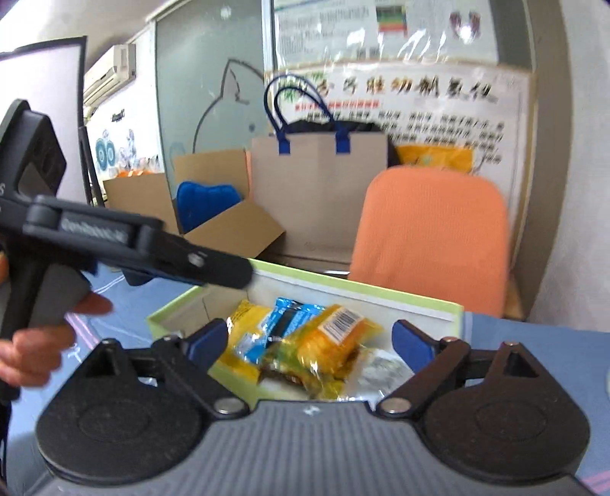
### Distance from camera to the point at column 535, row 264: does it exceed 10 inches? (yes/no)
Yes

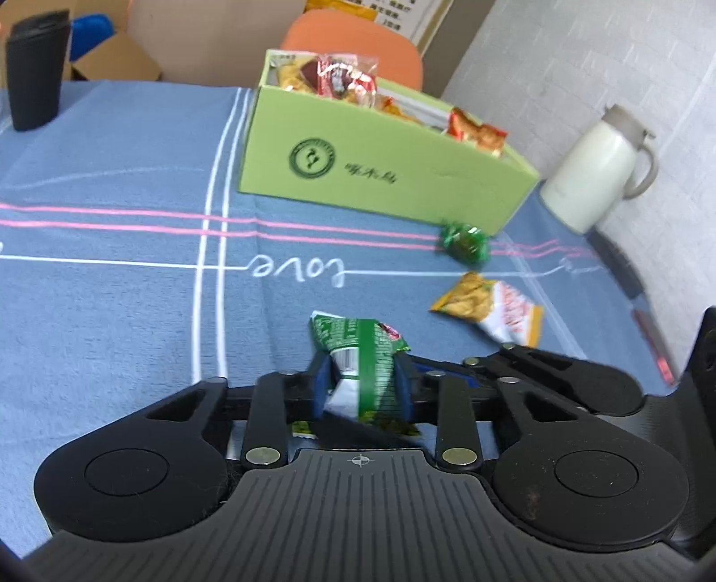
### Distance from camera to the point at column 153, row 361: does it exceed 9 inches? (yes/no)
No

